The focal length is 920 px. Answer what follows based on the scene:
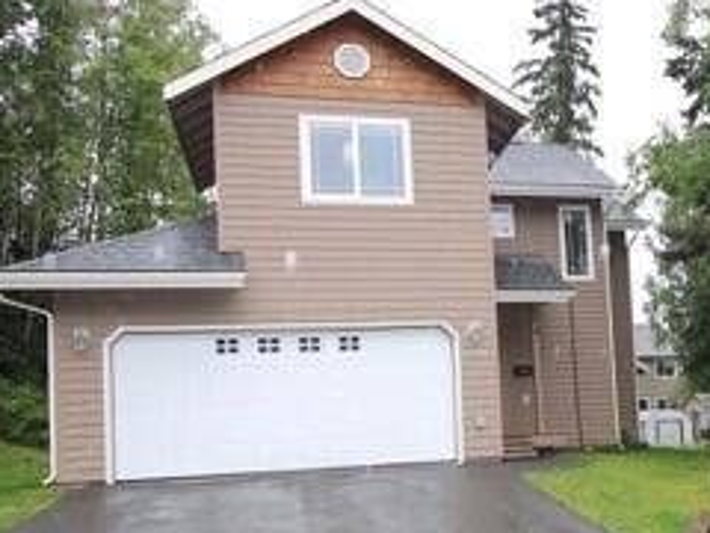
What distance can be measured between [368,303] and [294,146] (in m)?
2.68

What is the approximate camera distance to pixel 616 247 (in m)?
21.1

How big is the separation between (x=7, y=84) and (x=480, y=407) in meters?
21.2

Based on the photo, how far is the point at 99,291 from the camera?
1436 centimetres

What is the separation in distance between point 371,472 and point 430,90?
626 centimetres

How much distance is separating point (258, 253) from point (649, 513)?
25.7 feet

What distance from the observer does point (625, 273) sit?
20879mm

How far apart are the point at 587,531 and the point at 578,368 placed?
1081 cm

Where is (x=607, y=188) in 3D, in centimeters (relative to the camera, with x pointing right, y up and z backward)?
(551, 170, -1957)

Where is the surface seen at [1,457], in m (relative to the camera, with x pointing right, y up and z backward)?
(-6.72, -3.87, -19.81)

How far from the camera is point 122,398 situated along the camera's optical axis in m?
14.3

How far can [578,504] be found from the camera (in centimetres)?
961

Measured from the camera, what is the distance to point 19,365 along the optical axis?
28.7 metres

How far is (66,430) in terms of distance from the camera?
1407cm

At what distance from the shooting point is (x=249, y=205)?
14.9m

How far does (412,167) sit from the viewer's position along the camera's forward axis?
49.9ft

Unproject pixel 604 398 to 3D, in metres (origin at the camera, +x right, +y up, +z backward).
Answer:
(5.32, -2.79, -18.81)
